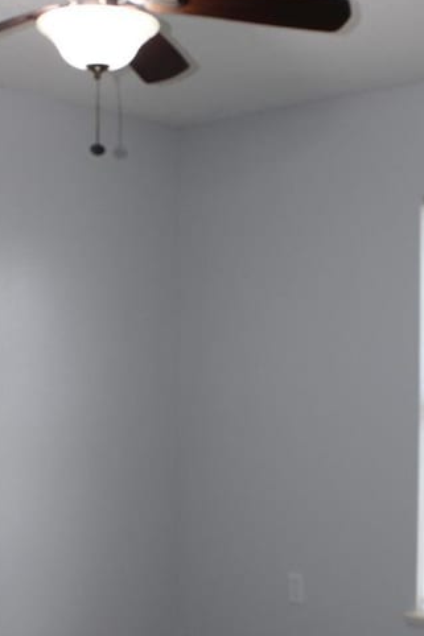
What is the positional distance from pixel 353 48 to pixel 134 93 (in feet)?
3.40

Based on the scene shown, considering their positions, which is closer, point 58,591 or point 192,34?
point 192,34

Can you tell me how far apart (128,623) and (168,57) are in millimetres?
2861

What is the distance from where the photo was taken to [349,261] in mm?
4513

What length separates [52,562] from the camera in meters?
4.53

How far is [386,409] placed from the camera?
4.36 metres

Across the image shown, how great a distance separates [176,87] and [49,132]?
586 mm

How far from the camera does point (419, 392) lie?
4.26 meters

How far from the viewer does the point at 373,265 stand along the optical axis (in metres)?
4.43

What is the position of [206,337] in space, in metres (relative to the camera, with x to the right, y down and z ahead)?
(-0.02, 0.09, 5.04)

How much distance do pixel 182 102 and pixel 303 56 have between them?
0.85 m

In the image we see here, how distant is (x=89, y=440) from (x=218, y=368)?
0.69 meters

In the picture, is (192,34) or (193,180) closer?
(192,34)

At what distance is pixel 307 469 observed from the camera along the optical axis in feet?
15.2

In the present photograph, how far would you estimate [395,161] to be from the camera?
4.38 meters

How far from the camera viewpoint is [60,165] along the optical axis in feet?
15.2

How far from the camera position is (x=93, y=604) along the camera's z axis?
4700 millimetres

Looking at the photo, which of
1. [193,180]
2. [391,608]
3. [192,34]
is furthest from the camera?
[193,180]

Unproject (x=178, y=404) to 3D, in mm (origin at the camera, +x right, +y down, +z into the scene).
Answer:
(-155, 408, 5147)

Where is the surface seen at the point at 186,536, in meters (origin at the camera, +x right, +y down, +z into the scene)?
(-0.12, 1.02, 5.09)

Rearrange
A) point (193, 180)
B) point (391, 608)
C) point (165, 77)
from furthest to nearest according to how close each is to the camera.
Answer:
point (193, 180) > point (391, 608) > point (165, 77)

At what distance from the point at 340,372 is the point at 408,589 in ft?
3.01
